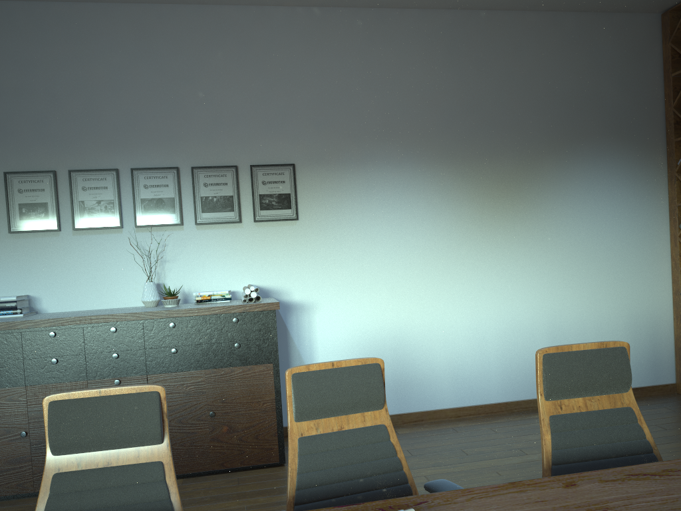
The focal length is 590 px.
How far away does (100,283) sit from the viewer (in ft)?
15.8

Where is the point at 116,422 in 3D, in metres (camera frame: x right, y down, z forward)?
(-0.75, 0.47, 1.97)

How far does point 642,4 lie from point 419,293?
3410 mm

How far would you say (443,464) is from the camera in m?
4.25

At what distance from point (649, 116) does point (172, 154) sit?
4507 mm

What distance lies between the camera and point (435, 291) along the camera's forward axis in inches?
211

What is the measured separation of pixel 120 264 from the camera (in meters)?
4.85

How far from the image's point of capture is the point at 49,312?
4.76 meters

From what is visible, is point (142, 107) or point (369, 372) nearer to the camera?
point (369, 372)

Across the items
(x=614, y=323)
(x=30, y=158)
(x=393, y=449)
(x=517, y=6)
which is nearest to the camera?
(x=393, y=449)

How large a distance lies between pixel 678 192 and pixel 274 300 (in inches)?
159

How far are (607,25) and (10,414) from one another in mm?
6072

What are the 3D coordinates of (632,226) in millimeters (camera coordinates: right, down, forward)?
(2837, -545, 5718)

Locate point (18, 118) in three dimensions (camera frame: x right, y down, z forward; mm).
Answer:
(-2560, -1302, 4681)

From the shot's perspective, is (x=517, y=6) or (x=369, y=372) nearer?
(x=369, y=372)

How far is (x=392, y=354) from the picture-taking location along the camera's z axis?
5.30 metres

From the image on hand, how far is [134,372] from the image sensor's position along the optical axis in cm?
419

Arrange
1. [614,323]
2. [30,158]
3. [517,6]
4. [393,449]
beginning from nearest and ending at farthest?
[393,449] → [30,158] → [517,6] → [614,323]

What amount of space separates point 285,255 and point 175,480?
324 centimetres

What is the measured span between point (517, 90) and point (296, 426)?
4.39 metres

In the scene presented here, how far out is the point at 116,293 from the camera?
485 cm

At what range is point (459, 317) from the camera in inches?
213

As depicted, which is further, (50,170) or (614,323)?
(614,323)
